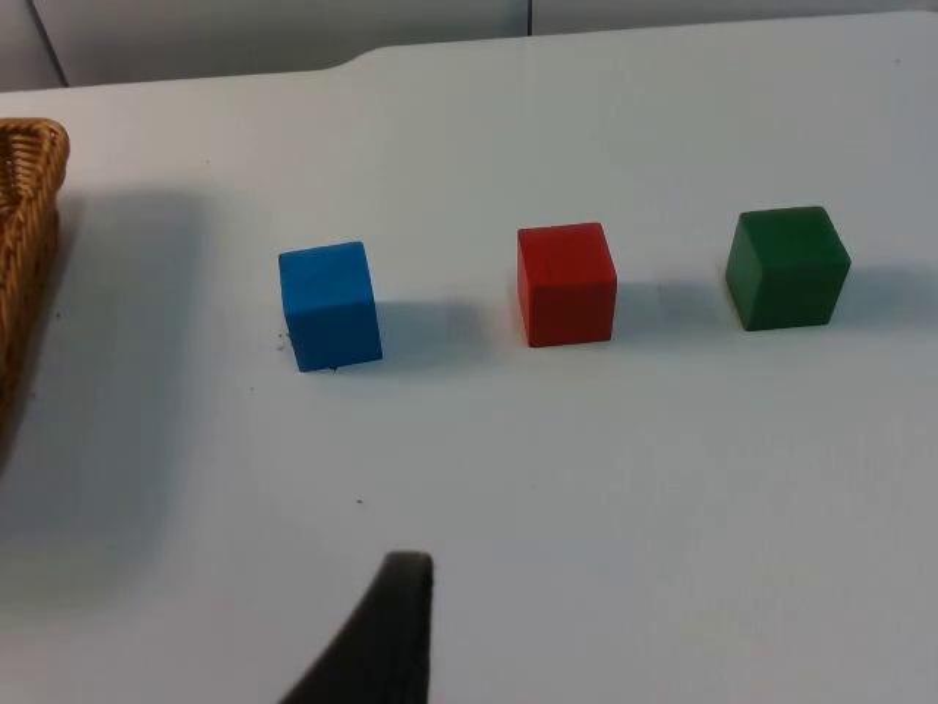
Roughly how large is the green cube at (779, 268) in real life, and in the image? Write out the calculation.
Real size ≈ 7.4 cm
Opposite edges: (726, 273), (850, 262)
Size in the image = √((850 - 726)² + (273 - 262)²) = 124 px
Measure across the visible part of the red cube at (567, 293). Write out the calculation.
Real size ≈ 6.8 cm
Opposite edges: (561, 226), (572, 343)
Size in the image = √((572 - 561)² + (343 - 226)²) = 118 px
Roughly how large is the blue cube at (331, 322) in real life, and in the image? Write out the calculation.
Real size ≈ 7.0 cm
Opposite edges: (319, 246), (338, 367)
Size in the image = √((338 - 319)² + (367 - 246)²) = 122 px
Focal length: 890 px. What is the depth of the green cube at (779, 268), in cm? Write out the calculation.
Distance from the camera = focal length × real size / size in the image = 890 × 7.4 / 124 = 53.1 cm
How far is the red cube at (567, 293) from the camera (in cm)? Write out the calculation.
Distance from the camera = focal length × real size / size in the image = 890 × 6.8 / 118 = 51.3 cm
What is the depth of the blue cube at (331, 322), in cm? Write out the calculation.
Distance from the camera = focal length × real size / size in the image = 890 × 7.0 / 122 = 51.1 cm
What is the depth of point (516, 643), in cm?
41.0
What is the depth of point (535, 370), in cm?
51.8
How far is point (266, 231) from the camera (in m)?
0.61
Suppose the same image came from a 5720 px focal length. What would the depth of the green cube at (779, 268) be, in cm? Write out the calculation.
Distance from the camera = focal length × real size / size in the image = 5720 × 7.4 / 124 = 341.4 cm
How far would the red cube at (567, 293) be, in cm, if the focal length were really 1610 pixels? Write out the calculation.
Distance from the camera = focal length × real size / size in the image = 1610 × 6.8 / 118 = 92.8 cm
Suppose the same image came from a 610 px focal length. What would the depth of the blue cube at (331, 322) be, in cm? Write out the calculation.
Distance from the camera = focal length × real size / size in the image = 610 × 7.0 / 122 = 35.0 cm
